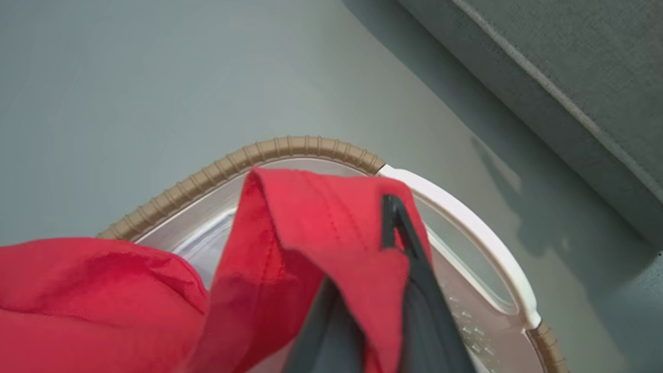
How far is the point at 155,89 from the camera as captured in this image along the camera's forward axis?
1.193 feet

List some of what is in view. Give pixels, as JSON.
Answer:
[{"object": "clothing", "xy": [311, 227]}]

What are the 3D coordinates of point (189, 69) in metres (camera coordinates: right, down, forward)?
(-0.143, -0.120, 0.375)

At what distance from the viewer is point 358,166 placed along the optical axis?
0.655 ft

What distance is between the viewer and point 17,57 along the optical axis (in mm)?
357

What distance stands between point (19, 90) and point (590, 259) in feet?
1.983

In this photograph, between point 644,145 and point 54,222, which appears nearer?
point 644,145

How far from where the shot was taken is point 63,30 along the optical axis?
371 mm

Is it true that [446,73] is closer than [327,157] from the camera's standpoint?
No

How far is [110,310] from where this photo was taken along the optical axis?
15.9cm

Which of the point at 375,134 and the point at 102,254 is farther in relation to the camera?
the point at 375,134

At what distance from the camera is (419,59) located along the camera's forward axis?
414 millimetres

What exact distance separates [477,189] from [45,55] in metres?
0.458

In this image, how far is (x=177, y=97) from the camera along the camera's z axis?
1.194 feet

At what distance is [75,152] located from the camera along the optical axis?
33.6 cm

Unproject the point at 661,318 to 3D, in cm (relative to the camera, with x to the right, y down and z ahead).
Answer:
(37.4, 15.0, 34.8)

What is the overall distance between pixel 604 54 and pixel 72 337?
0.337 m

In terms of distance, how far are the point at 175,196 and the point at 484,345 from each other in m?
0.198
